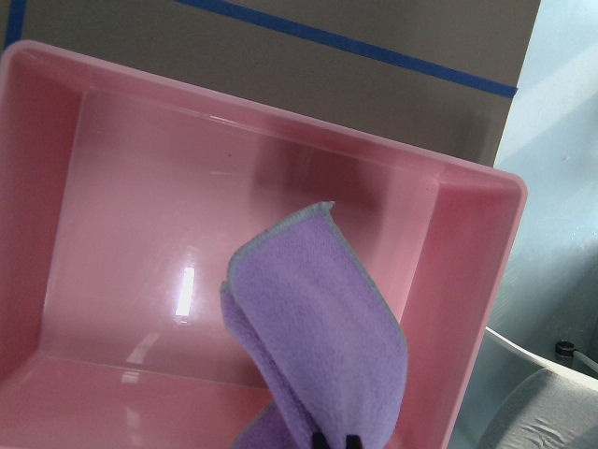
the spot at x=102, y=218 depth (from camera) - 34 cm
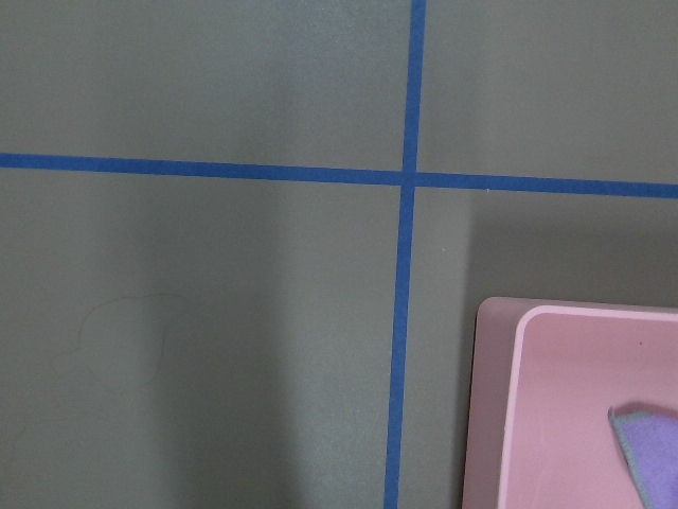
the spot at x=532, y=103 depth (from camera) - 34 cm
